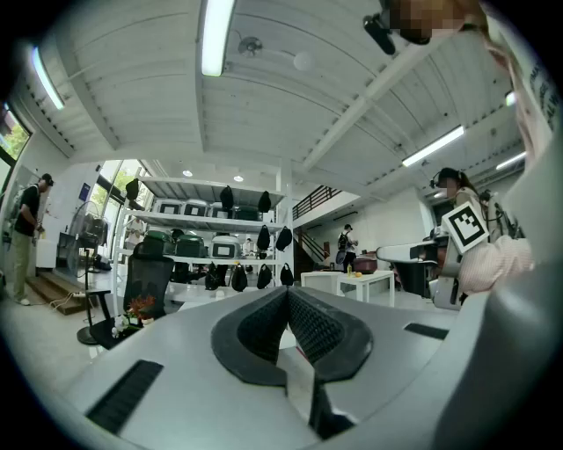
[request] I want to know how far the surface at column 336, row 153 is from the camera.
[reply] 2268 millimeters.
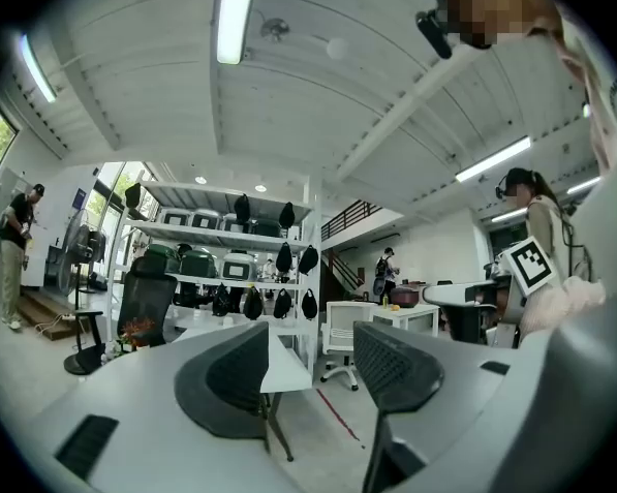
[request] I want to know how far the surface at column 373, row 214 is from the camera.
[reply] 4440 millimeters.
